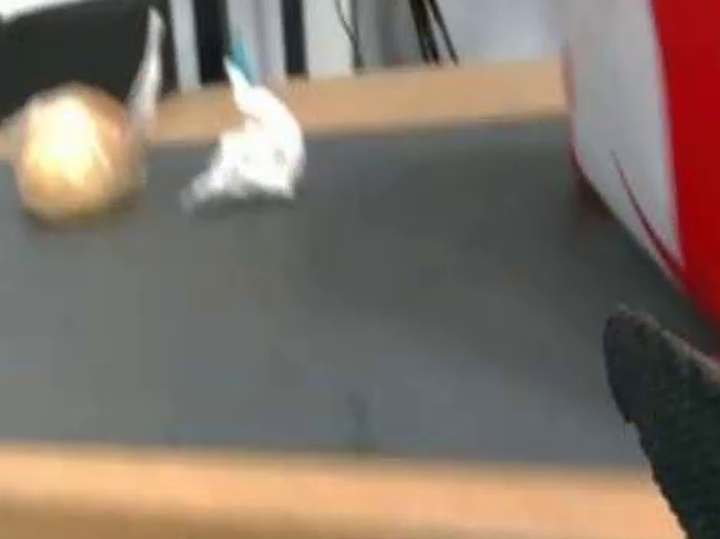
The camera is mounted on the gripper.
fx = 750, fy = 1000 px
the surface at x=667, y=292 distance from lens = 35.7 centimetres.
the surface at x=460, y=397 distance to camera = 30.3 centimetres.
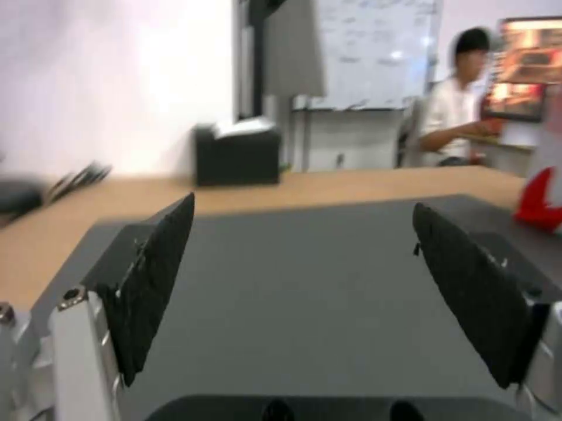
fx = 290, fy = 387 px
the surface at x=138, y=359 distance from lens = 8.6 centimetres.
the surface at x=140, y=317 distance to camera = 8.8 centimetres.
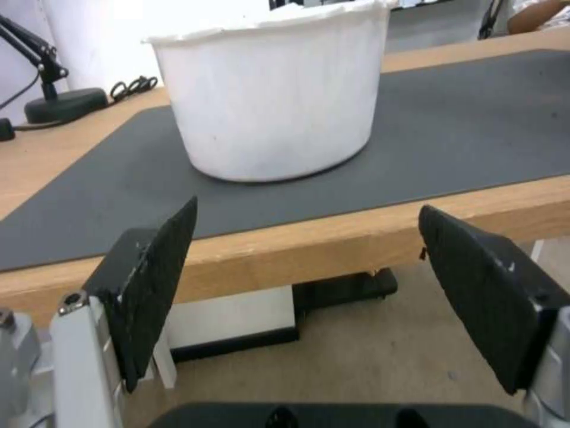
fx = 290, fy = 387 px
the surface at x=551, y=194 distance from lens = 20.0 centimetres.
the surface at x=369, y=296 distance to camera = 121.8 centimetres.
